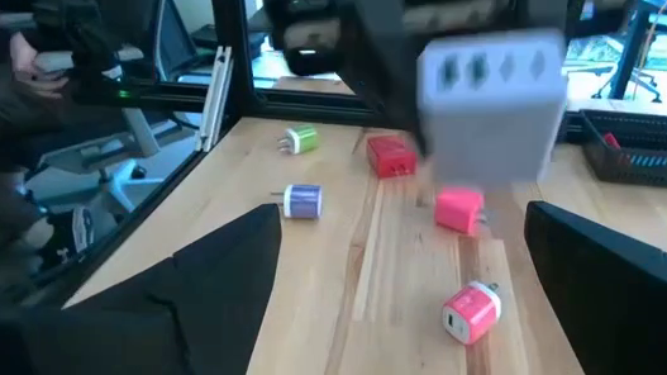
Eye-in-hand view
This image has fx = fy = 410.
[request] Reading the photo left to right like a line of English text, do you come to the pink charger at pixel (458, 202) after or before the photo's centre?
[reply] after
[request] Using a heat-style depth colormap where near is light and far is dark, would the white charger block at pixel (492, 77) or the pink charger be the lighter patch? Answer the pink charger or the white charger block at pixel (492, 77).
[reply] the white charger block
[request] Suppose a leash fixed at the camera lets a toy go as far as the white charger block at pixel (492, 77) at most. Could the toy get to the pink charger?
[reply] no
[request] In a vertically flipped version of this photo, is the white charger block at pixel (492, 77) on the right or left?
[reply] right
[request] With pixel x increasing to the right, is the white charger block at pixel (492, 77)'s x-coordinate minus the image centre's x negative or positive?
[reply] positive
